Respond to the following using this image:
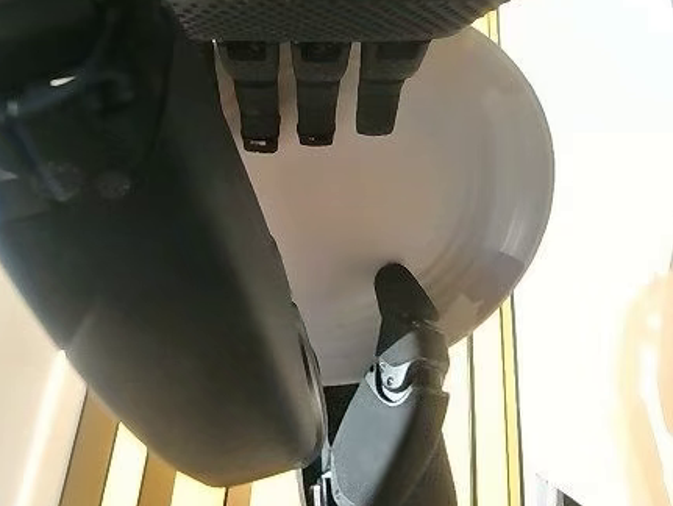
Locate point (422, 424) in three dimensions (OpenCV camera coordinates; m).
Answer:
(0.035, 0.072, 0.213)

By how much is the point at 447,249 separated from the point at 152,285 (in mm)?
196

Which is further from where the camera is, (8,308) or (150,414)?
(8,308)

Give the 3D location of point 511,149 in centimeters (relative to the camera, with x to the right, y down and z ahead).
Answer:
(7.7, -4.7, 22.2)

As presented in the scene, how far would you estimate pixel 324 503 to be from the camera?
9.47 inches

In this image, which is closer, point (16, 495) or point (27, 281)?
point (27, 281)

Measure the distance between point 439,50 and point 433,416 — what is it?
152mm

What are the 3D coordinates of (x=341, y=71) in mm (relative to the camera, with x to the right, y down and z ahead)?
(1, -49, 126)

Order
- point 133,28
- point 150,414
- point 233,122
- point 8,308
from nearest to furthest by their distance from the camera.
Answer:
point 133,28 < point 150,414 < point 233,122 < point 8,308

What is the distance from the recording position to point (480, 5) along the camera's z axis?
0.226 ft

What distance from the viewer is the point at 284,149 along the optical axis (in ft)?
0.608

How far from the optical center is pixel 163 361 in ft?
0.223

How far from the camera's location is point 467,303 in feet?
0.830

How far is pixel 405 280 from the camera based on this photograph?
0.239 m

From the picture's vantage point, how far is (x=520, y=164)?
224 mm

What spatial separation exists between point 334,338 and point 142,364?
191 millimetres

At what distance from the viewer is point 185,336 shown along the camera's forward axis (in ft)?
0.218

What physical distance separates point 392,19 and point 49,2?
0.051 meters

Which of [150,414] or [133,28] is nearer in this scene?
[133,28]

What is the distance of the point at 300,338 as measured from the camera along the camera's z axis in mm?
88

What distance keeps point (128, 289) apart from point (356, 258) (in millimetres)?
179

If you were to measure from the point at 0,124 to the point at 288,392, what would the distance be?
0.060 m

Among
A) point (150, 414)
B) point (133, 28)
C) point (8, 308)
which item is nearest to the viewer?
point (133, 28)
